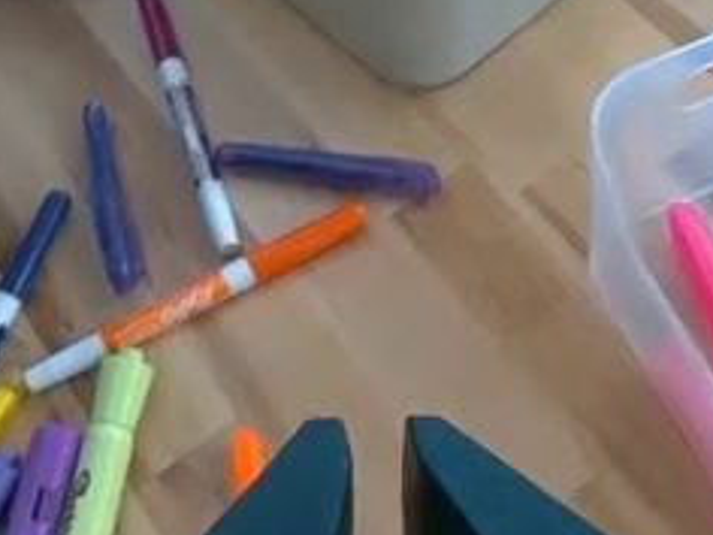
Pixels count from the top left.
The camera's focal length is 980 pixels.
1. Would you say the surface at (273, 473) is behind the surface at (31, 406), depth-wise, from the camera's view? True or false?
false
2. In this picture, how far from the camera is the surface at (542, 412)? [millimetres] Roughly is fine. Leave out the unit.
331
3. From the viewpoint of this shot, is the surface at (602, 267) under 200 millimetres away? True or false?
false
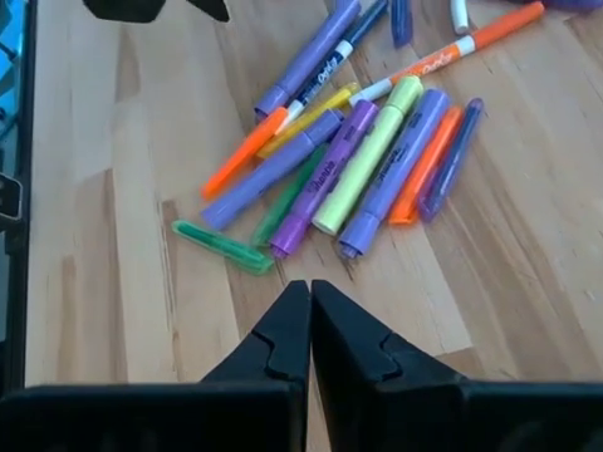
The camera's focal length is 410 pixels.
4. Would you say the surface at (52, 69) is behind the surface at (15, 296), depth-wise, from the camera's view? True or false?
true
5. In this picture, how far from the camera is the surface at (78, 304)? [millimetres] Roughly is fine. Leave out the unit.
309
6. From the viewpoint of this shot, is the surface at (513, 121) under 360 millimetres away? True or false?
true
